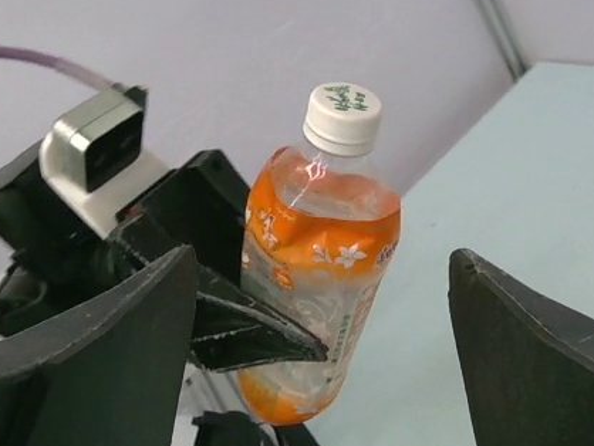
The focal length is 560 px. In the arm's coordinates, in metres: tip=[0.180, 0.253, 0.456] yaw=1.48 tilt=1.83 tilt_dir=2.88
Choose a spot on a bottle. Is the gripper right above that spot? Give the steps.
Bottle: at (320, 239)
Spot straight below the gripper: below the image
Error right in the image ≈ -0.025 m
Error up in the image ≈ 0.067 m
Image right, in the arm's axes = (cos(yaw), sin(yaw)) = (cos(1.48), sin(1.48)) = (0.091, 0.996)
Image up, in the arm's axes = (-sin(yaw), cos(yaw)) = (-0.996, 0.091)
Move = error right × image right + error up × image up = -0.025 × (0.091, 0.996) + 0.067 × (-0.996, 0.091) = (-0.069, -0.019) m
Target = tip + move = (0.180, 0.253) + (-0.069, -0.019) = (0.111, 0.234) m
Distance to move = √((-0.069)² + (-0.019)²) = 0.072 m
Lined up (within 0.02 m)? 0.072 ≥ 0.02, so no
